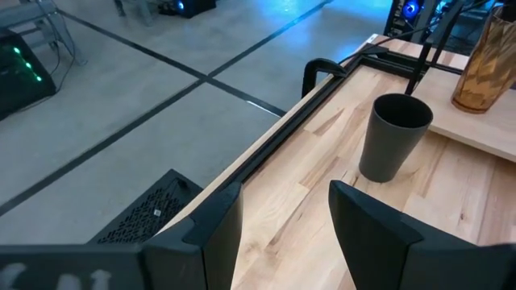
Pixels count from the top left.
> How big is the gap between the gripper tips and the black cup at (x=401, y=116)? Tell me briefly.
About 36.2 cm.
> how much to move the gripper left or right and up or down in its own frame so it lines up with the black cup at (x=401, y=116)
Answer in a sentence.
It's 20.6 cm to the right and 3.5 cm down.
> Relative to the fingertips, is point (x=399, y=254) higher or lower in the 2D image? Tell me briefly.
In the 2D image, point (x=399, y=254) appears lower than the fingertips.
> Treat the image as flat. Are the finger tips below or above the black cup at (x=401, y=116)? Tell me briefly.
In the image, the finger tips are below the black cup at (x=401, y=116).
